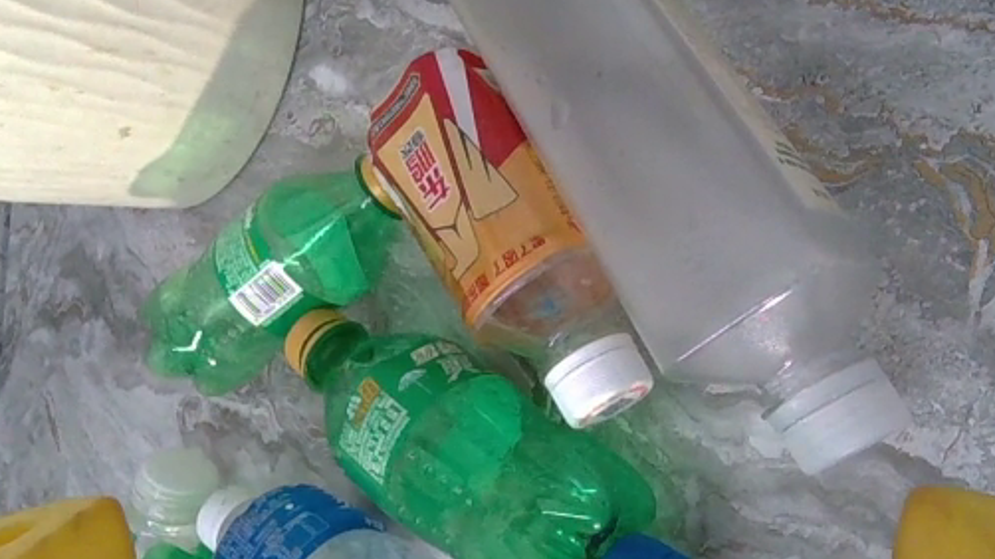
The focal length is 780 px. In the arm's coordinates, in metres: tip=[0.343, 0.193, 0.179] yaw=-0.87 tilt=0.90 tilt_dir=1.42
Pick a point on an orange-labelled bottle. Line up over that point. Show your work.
Orange-labelled bottle: at (466, 209)
Where the gripper would land: (838, 454)
Offset right in the picture: about -0.099 m
Offset up in the picture: about 0.072 m
Picture right, in the arm's axes = (cos(yaw), sin(yaw)) = (cos(-0.87), sin(-0.87)) = (0.645, -0.764)
Picture up, in the arm's axes = (-sin(yaw), cos(yaw)) = (0.764, 0.645)
Move = offset right * picture right + offset up * picture up = -0.099 * (0.645, -0.764) + 0.072 * (0.764, 0.645) = (-0.009, 0.122) m
Goal = tip + move = (0.343, 0.193) + (-0.009, 0.122) = (0.334, 0.315) m
Length of the move = sqrt((-0.009)^2 + 0.122^2) = 0.122 m
Lined up before the move (within 0.02 m)? 0.122 >= 0.02, so no
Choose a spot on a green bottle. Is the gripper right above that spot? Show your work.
Green bottle: at (258, 282)
Where the gripper would land: (838, 454)
Offset right in the picture: about -0.219 m
Offset up in the picture: about 0.062 m
Picture right, in the arm's axes = (cos(yaw), sin(yaw)) = (cos(-0.87), sin(-0.87)) = (0.645, -0.764)
Picture up, in the arm's axes = (-sin(yaw), cos(yaw)) = (0.764, 0.645)
Move = offset right * picture right + offset up * picture up = -0.219 * (0.645, -0.764) + 0.062 * (0.764, 0.645) = (-0.094, 0.207) m
Goal = tip + move = (0.343, 0.193) + (-0.094, 0.207) = (0.249, 0.400) m
Length of the move = sqrt((-0.094)^2 + 0.207^2) = 0.227 m
Lined up (within 0.02 m)? 0.227 >= 0.02, so no
